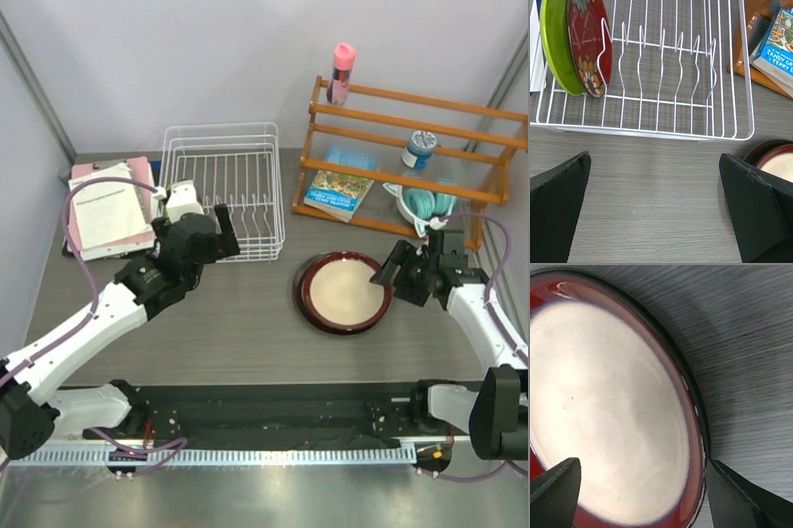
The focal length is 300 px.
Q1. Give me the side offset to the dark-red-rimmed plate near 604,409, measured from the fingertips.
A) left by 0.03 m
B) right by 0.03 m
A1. A)

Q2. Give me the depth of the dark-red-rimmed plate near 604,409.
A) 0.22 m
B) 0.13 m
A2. A)

